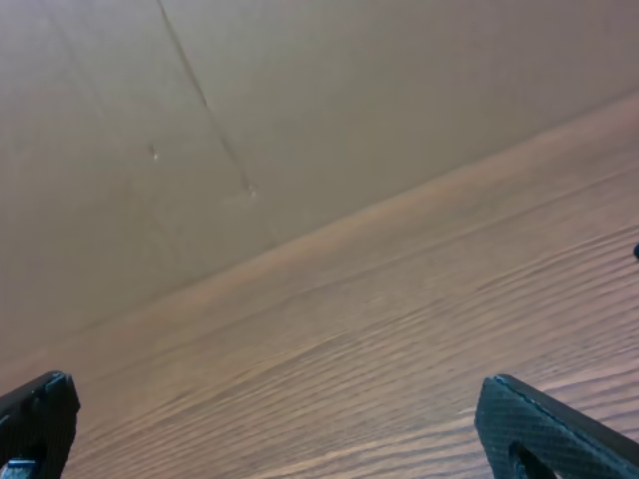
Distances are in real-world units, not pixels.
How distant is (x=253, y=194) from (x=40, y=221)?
0.327 meters

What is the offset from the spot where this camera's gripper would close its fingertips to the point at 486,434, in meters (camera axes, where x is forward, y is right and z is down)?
(0.002, 0.045, 0.008)

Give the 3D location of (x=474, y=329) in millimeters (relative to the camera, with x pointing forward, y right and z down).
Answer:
(355, 122, 71)

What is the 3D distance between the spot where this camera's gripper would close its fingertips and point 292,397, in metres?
0.295

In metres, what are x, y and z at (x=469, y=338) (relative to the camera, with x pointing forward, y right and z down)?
(0.349, 0.116, 0.077)

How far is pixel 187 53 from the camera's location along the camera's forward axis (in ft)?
1.784

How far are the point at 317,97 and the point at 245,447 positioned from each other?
1.419ft

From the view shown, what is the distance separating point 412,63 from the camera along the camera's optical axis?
0.572 metres

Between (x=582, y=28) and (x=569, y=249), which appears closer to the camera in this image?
(x=569, y=249)

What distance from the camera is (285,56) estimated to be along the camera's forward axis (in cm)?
55.6

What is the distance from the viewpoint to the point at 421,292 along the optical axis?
42.2cm

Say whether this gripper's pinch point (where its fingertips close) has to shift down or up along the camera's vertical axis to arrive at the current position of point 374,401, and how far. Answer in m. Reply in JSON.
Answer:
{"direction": "down", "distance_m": 0.088}

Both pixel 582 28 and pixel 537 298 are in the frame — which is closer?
pixel 537 298

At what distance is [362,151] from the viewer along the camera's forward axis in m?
0.611

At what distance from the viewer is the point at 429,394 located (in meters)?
0.318

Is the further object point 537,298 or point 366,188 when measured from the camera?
point 366,188

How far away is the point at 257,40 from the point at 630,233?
0.449 metres

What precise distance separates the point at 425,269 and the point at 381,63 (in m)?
0.287

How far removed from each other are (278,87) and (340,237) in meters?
0.217

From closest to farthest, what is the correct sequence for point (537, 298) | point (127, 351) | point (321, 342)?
point (537, 298)
point (321, 342)
point (127, 351)

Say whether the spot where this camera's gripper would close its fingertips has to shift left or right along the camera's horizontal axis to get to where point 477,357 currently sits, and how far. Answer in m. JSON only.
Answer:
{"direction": "right", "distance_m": 0.125}

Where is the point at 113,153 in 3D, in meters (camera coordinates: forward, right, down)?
(0.583, -0.291, -0.122)

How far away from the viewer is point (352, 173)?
0.622 metres

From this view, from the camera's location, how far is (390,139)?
0.608 m

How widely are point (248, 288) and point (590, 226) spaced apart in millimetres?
385

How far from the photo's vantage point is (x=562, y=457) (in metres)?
0.073

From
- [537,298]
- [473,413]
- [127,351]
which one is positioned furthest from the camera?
[127,351]
